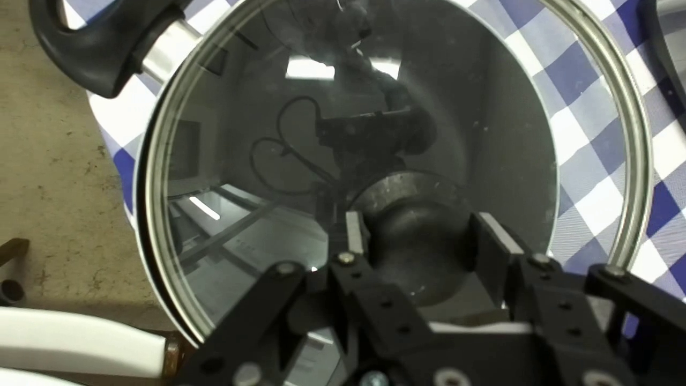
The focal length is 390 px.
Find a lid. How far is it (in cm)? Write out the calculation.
Location: (441, 106)
Edges: (145, 177), (648, 136)
Size in pixels = √((648 − 145)² + (177 − 136)²) = 505 px
Physical size ≈ 24.1 cm
Depth = focal length × physical size / size in pixels = 390 × 24.1 / 505 = 18.6 cm
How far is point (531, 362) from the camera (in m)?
0.087
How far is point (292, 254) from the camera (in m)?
0.206
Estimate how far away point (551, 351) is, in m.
0.082
